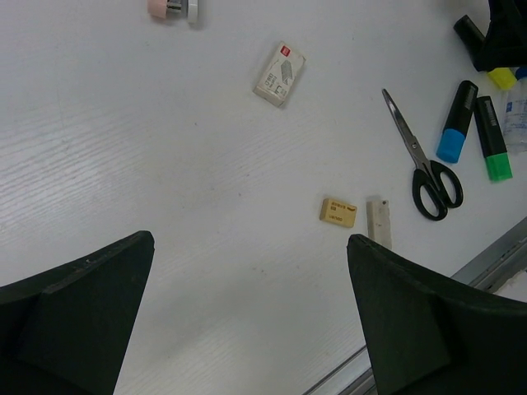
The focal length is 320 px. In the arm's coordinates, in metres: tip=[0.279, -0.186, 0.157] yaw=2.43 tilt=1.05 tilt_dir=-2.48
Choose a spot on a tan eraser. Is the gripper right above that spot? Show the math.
Tan eraser: at (338, 212)
Where the gripper would land: (202, 241)
Error right in the image ≈ 0.128 m
Error up in the image ≈ 0.028 m
Image right, in the arm's axes = (cos(yaw), sin(yaw)) = (cos(2.43), sin(2.43)) = (-0.757, 0.653)
Image up, in the arm's axes = (-sin(yaw), cos(yaw)) = (-0.653, -0.757)
Move = error right × image right + error up × image up = 0.128 × (-0.757, 0.653) + 0.028 × (-0.653, -0.757) = (-0.115, 0.062) m
Goal = tip + move = (0.279, -0.186) + (-0.115, 0.062) = (0.164, -0.124) m
Length of the move = √((-0.115)² + 0.062²) = 0.131 m
Lined up (within 0.02 m)? 0.131 ≥ 0.02, so no
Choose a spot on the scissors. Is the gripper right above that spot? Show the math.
Scissors: at (424, 160)
Where the gripper would land: (202, 241)
Error right in the image ≈ 0.241 m
Error up in the image ≈ 0.091 m
Image right, in the arm's axes = (cos(yaw), sin(yaw)) = (cos(2.43), sin(2.43)) = (-0.757, 0.653)
Image up, in the arm's axes = (-sin(yaw), cos(yaw)) = (-0.653, -0.757)
Move = error right × image right + error up × image up = 0.241 × (-0.757, 0.653) + 0.091 × (-0.653, -0.757) = (-0.242, 0.088) m
Goal = tip + move = (0.279, -0.186) + (-0.242, 0.088) = (0.037, -0.098) m
Length of the move = √((-0.242)² + 0.088²) = 0.258 m
Lined up (within 0.02 m)? 0.258 ≥ 0.02, so no
